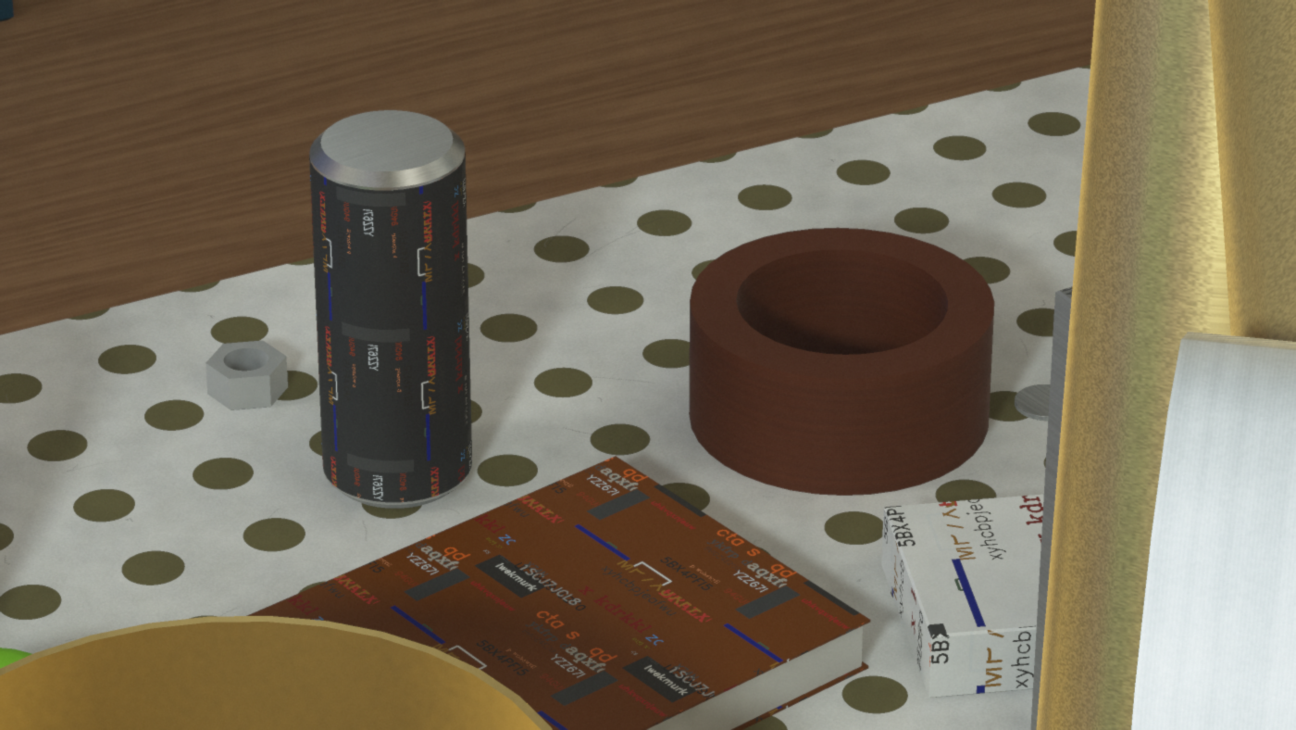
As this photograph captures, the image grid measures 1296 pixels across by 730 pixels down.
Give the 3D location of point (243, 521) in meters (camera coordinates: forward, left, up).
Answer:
(1.517, 0.142, -0.055)

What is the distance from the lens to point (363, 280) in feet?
4.837

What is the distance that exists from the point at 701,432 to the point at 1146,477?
599mm

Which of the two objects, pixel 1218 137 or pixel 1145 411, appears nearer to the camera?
pixel 1218 137

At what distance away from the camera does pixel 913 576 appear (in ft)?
4.730

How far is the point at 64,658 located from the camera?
1246 mm

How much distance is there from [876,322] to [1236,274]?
859mm

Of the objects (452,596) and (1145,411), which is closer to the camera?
(1145,411)

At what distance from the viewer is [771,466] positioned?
1.534 m

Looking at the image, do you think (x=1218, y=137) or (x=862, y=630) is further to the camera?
(x=862, y=630)

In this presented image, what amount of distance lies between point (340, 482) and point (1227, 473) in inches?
34.90

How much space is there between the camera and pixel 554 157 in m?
3.377

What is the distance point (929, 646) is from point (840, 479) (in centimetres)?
12.7

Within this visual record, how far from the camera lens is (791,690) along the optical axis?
55.92 inches

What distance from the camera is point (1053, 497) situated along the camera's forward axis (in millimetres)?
1352

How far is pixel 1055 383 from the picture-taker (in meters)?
1.333

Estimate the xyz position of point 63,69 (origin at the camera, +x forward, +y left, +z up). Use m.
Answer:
(3.508, 0.473, 0.239)

